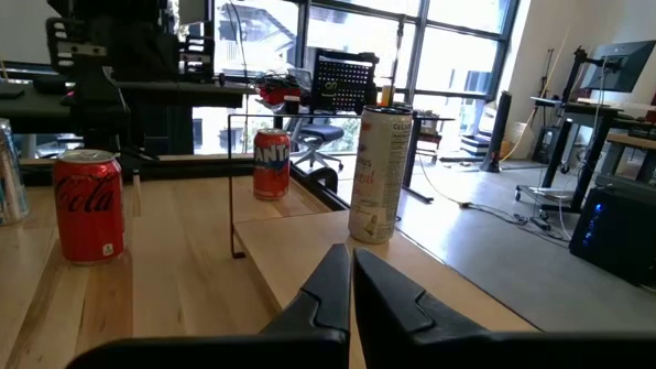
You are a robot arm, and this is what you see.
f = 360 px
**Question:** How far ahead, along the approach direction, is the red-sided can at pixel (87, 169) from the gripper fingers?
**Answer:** roughly 264 millimetres

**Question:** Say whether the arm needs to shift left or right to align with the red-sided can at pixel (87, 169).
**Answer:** left

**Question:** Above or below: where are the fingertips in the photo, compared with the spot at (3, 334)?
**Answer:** above

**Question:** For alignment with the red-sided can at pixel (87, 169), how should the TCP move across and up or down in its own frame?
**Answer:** 261 millimetres left; 45 millimetres down

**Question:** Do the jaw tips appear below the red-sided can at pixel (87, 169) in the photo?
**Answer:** yes

